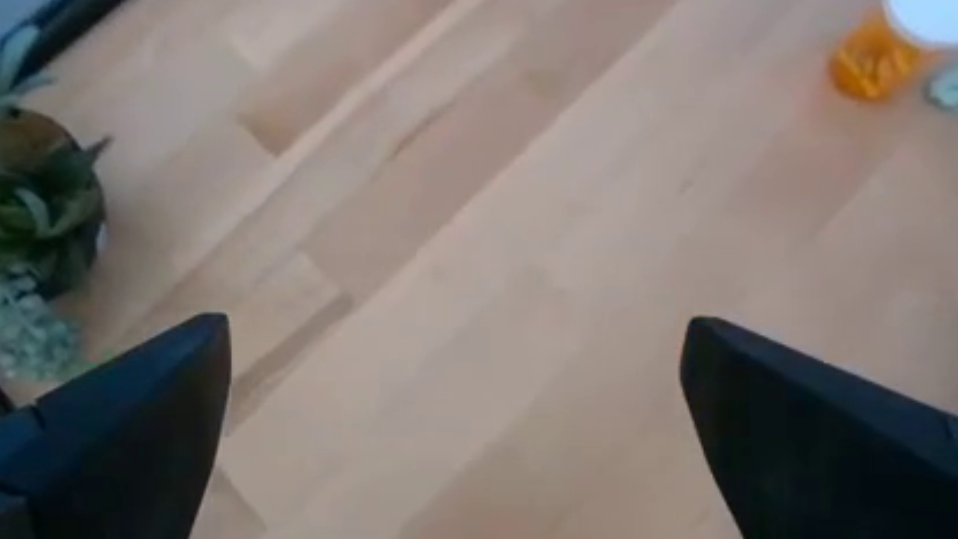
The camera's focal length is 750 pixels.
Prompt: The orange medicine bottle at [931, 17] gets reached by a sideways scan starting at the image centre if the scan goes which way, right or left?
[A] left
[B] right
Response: B

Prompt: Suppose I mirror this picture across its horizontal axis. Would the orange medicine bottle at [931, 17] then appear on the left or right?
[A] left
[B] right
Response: B

